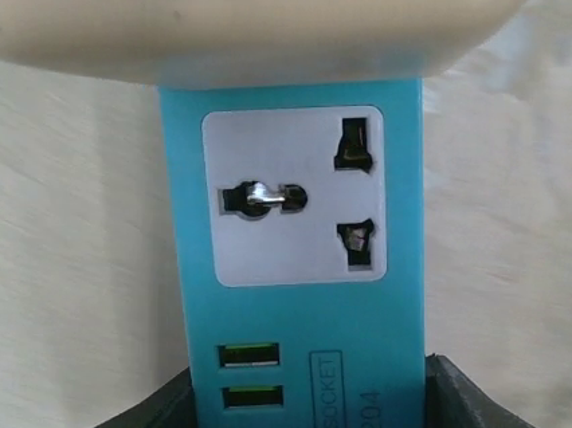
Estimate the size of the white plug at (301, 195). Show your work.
Actual size ≈ 3.3 cm
Edges: (209, 200), (383, 192)
Size in the image = √((383 - 209)² + (200 - 192)²) = 174 px
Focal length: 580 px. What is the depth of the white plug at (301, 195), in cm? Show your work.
Depth = focal length · actual size / size in the image = 580 · 3.3 / 174 = 11.0 cm
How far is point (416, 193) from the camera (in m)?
0.11
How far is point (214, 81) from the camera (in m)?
0.09
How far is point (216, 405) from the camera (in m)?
0.12
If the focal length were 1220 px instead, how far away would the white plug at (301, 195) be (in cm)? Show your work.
Depth = focal length · actual size / size in the image = 1220 · 3.3 / 174 = 23.1 cm
